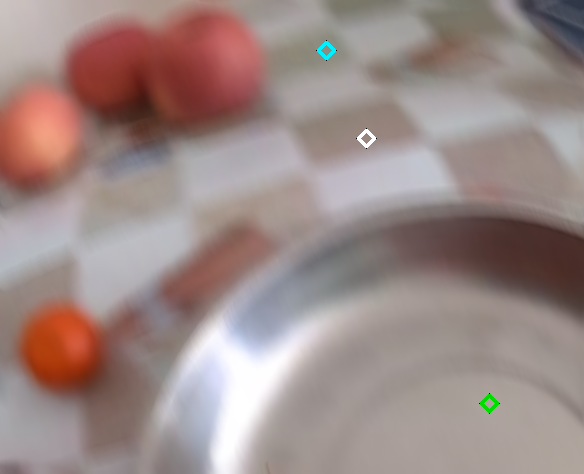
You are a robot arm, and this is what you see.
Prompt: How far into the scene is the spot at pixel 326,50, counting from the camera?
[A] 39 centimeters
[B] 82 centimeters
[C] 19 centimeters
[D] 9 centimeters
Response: A

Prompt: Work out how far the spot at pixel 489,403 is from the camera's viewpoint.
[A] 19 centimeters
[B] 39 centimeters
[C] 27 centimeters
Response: A

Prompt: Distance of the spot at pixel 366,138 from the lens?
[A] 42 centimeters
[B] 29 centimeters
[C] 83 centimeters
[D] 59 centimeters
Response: B

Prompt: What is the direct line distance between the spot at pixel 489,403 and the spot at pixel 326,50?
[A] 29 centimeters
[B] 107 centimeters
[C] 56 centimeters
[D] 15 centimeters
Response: A

